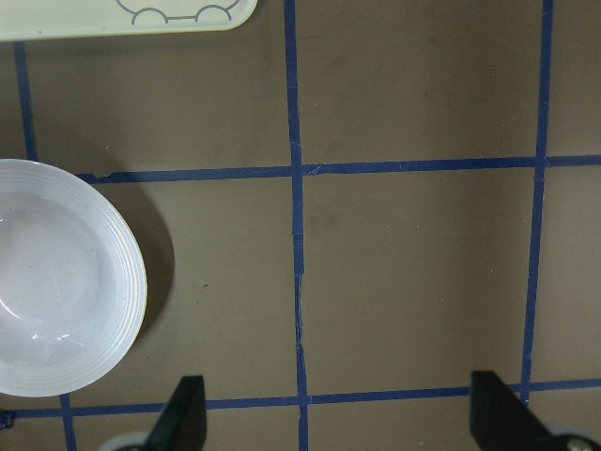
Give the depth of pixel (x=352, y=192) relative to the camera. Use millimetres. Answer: 422 mm.
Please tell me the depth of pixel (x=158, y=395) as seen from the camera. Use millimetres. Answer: 453 mm.
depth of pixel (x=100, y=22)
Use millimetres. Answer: 385 mm.
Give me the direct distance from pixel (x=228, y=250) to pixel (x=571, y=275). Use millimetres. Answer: 348 mm.
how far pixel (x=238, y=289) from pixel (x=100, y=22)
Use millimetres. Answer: 274 mm.
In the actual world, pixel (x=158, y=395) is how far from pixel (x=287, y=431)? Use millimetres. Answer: 142 mm.
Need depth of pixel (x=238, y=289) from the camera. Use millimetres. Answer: 436 mm.
